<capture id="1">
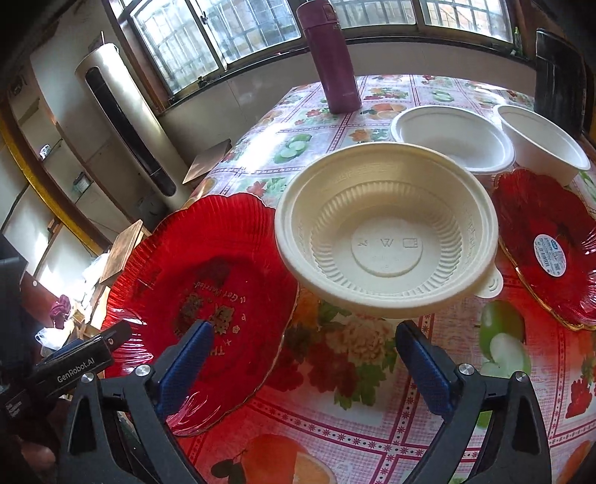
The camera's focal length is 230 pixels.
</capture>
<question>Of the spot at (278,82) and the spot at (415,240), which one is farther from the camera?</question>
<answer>spot at (278,82)</answer>
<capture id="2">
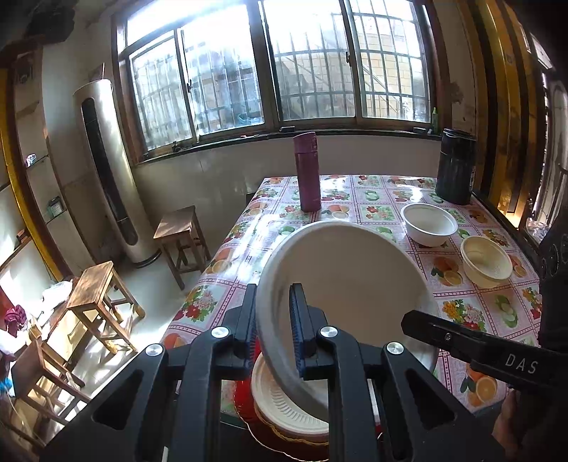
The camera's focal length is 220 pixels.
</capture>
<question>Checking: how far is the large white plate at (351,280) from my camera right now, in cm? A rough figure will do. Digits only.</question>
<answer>15</answer>
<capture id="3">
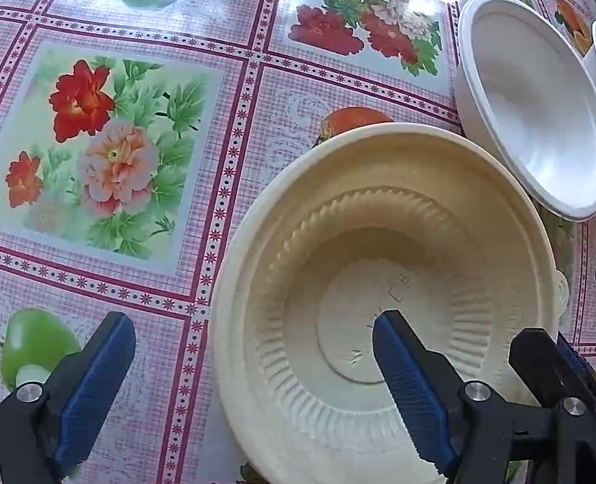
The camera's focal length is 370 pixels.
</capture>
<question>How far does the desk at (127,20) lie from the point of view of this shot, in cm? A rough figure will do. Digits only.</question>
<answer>15</answer>
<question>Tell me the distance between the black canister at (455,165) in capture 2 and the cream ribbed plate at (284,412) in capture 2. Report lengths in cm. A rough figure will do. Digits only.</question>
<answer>78</answer>
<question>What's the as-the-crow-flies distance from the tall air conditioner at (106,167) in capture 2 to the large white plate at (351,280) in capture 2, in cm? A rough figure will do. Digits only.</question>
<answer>189</answer>
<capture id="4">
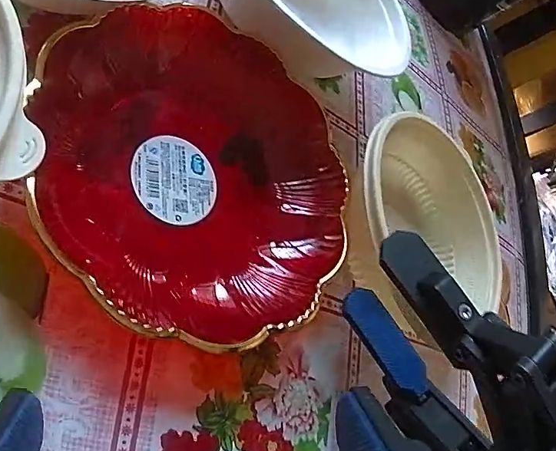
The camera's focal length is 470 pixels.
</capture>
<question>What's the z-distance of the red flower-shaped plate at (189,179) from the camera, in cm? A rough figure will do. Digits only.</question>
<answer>21</answer>
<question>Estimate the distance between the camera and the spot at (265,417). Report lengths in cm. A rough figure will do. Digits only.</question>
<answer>20</answer>
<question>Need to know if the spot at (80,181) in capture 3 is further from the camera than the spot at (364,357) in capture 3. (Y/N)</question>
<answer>N.</answer>
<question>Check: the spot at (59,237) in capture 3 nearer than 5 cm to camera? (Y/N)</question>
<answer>N.</answer>
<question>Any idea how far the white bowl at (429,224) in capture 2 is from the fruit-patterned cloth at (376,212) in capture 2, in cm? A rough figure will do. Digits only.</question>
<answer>16</answer>
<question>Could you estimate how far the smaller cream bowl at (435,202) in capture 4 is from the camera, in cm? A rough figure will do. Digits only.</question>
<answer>31</answer>
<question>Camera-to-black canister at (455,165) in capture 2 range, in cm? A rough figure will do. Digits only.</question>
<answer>50</answer>
